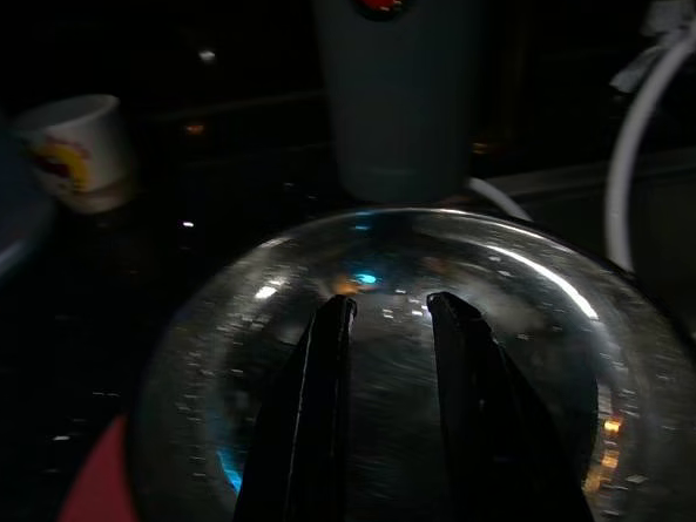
In the actual world, the spot at pixel x=566, y=333 is how far from the spot at pixel x=485, y=128 in cm? Use a full sentence. The estimated distance from the spot at pixel x=485, y=128 to the spot at pixel x=566, y=333 is 28.8 cm.
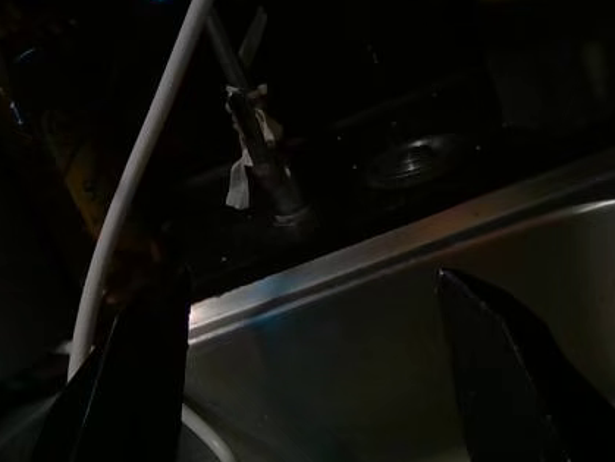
In the actual world, the spot at pixel x=505, y=233 is how far from the spot at pixel x=229, y=233 in cm? Use a full sentence. The estimated distance from the spot at pixel x=229, y=233 to the spot at pixel x=505, y=233 is 21.9 cm.
